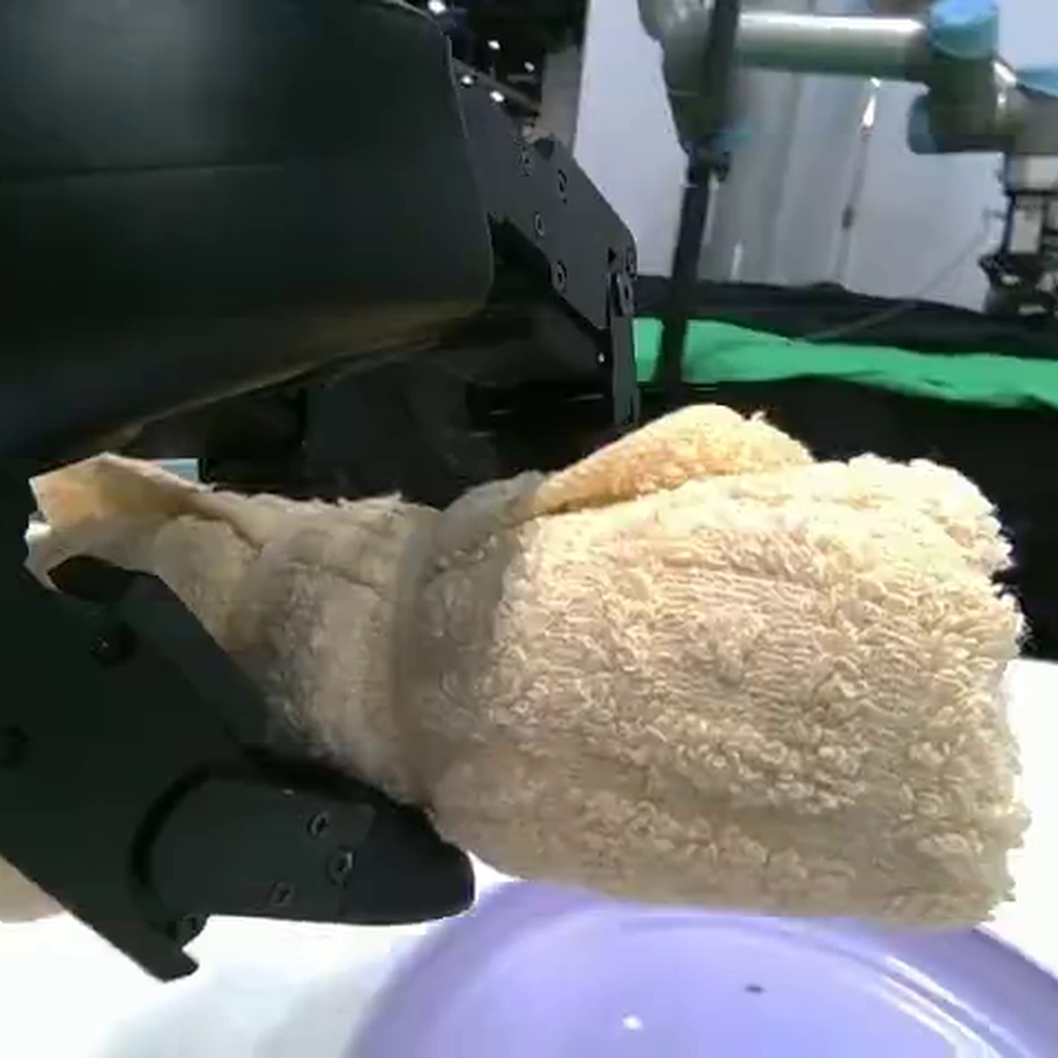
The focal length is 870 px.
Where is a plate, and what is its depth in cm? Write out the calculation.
Location: (761, 1006)
Endpoints: (393, 969), (1048, 969)
Size in pixels = 1048 - 393 = 655 px
Actual size ≈ 17.5 cm
Depth = focal length * actual size / size in pixels = 870 * 17.5 / 655 = 23.2 cm
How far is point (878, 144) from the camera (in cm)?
139.6
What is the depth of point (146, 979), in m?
0.243
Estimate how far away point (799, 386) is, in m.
0.745
